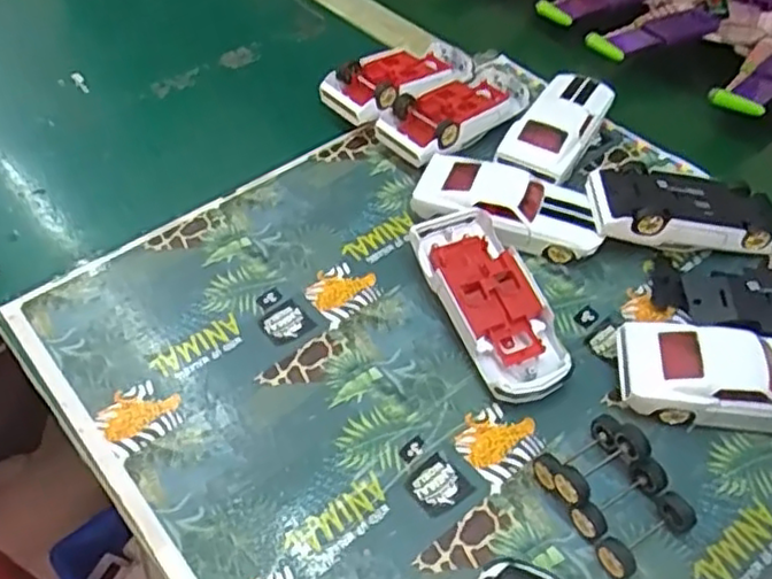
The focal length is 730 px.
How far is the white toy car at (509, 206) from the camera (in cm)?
50.2
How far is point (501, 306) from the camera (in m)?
0.429
